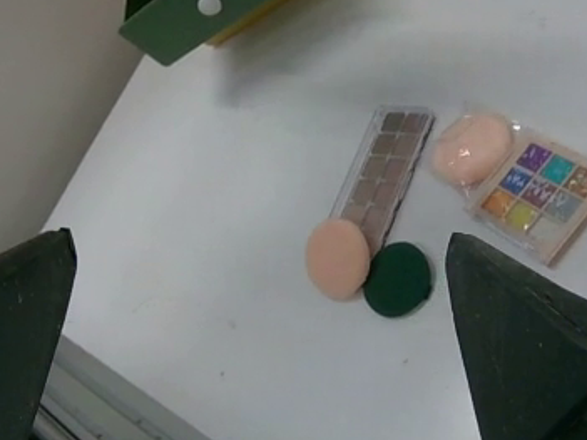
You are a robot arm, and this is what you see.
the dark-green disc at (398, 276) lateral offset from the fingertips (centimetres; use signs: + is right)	8.4
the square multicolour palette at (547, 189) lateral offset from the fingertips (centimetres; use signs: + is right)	17.3
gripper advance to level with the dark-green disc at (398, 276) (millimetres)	149
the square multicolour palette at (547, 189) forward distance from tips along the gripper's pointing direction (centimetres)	17.5
